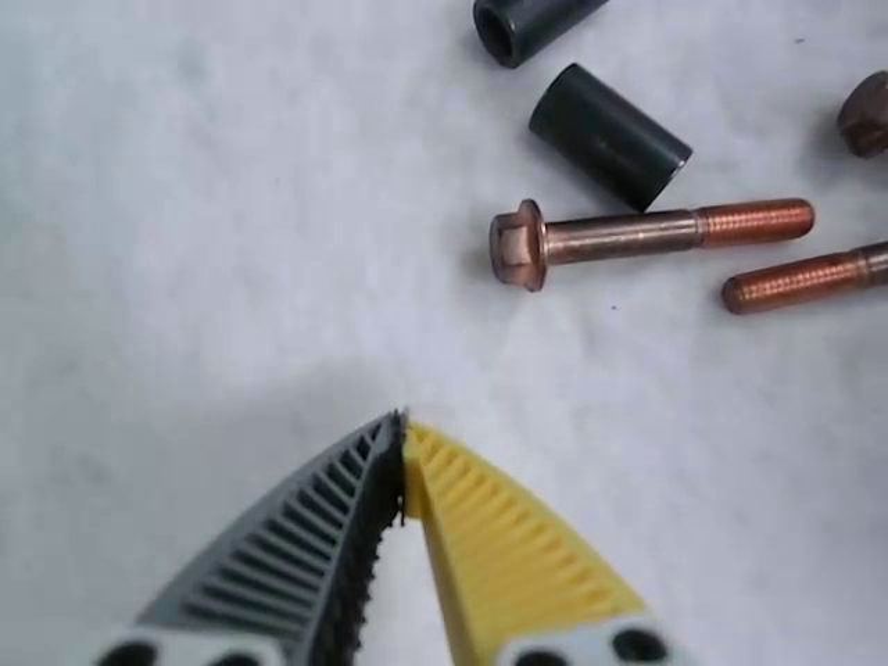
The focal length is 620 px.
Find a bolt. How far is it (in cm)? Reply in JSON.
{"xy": [638, 236], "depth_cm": 13.9}
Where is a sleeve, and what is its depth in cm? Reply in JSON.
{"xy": [611, 117], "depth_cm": 14.0}
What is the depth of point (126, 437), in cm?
14.3
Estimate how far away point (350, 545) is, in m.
0.095
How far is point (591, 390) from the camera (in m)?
0.145
